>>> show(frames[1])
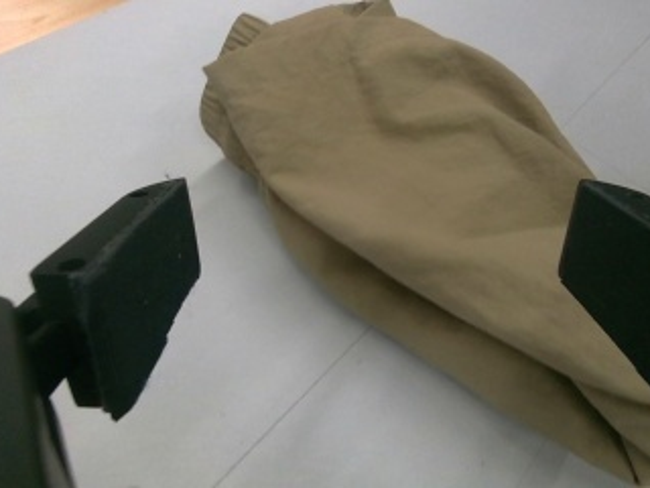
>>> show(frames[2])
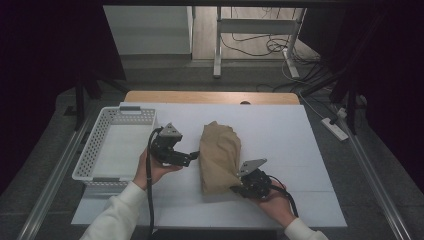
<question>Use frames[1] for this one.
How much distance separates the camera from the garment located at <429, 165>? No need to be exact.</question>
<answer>~196 millimetres.</answer>
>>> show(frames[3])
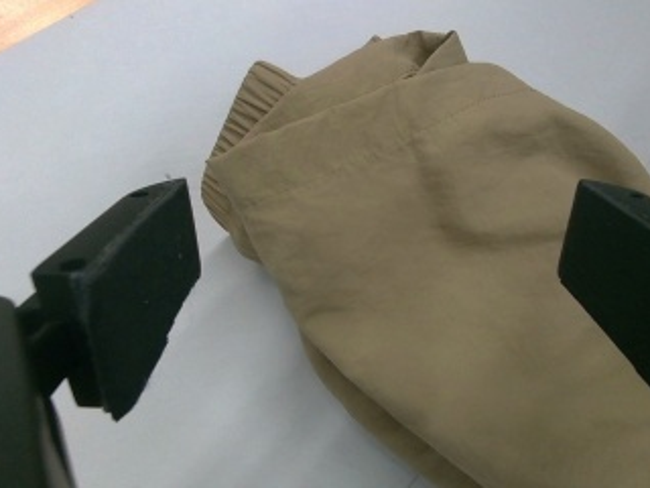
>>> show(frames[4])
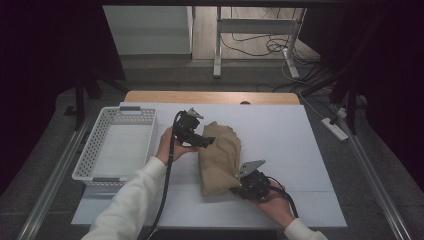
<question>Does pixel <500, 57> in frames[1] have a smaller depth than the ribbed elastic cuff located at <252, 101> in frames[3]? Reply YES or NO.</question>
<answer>NO.</answer>
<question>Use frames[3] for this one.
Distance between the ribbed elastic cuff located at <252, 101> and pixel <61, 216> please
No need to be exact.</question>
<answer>~118 millimetres.</answer>
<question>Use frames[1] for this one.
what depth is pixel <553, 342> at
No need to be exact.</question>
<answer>~158 millimetres.</answer>
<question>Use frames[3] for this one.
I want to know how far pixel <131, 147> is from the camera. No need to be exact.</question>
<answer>~228 millimetres.</answer>
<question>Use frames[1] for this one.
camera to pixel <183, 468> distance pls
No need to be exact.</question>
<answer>~183 millimetres.</answer>
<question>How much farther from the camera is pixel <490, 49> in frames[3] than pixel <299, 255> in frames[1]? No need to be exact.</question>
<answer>39 millimetres.</answer>
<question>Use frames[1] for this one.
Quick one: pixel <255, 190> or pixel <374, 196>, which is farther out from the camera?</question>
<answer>Pixel <255, 190>.</answer>
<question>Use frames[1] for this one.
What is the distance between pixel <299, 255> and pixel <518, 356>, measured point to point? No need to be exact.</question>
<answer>~111 millimetres.</answer>
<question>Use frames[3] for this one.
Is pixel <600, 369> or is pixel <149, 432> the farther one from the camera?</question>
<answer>Pixel <149, 432>.</answer>
